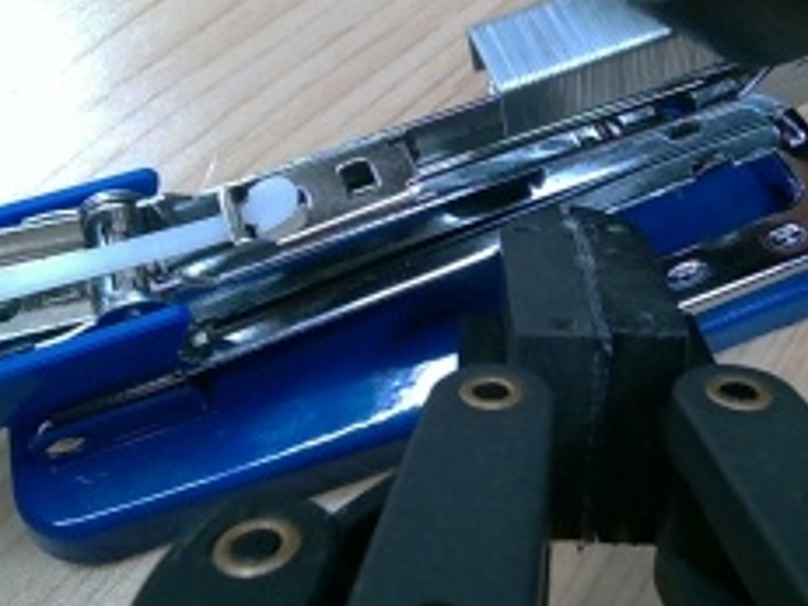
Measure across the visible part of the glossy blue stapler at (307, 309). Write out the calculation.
Physical size ≈ 4.3 cm
Endpoints: (262, 177), (363, 472)
Apparent size = √((363 − 262)² + (472 − 177)²) = 312 px
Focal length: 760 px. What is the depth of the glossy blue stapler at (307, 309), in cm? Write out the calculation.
Depth = focal length × physical size ÷ apparent size = 760 × 4.3 ÷ 312 = 10.5 cm
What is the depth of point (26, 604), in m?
0.101
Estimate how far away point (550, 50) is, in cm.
9.2
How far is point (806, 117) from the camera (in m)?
0.152
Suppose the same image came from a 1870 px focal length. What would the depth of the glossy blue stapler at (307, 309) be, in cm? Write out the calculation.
Depth = focal length × physical size ÷ apparent size = 1870 × 4.3 ÷ 312 = 25.8 cm
